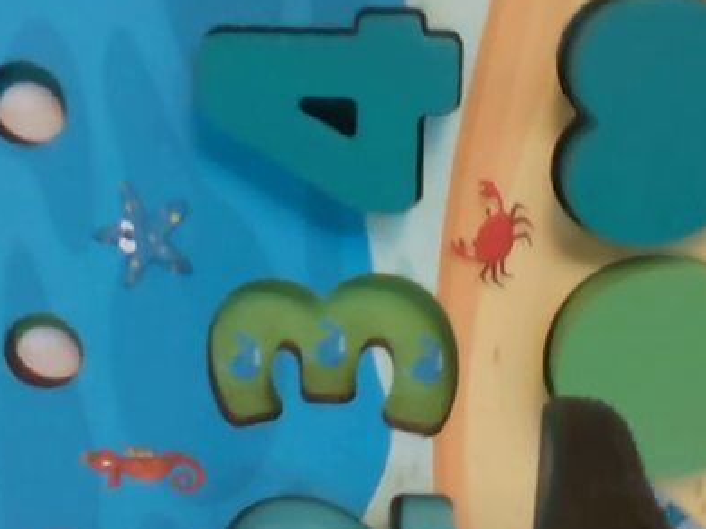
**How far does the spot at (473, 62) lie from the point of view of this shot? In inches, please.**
In this image, the depth of the spot at (473, 62) is roughly 6.2 inches.

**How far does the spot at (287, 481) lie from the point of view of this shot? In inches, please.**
In this image, the depth of the spot at (287, 481) is roughly 7.0 inches.

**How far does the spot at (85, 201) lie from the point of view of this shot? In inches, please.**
In this image, the depth of the spot at (85, 201) is roughly 6.6 inches.

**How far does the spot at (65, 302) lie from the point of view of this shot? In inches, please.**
In this image, the depth of the spot at (65, 302) is roughly 6.8 inches.

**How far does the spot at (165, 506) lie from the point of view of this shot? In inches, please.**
In this image, the depth of the spot at (165, 506) is roughly 7.1 inches.

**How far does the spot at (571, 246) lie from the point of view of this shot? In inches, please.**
In this image, the depth of the spot at (571, 246) is roughly 6.4 inches.

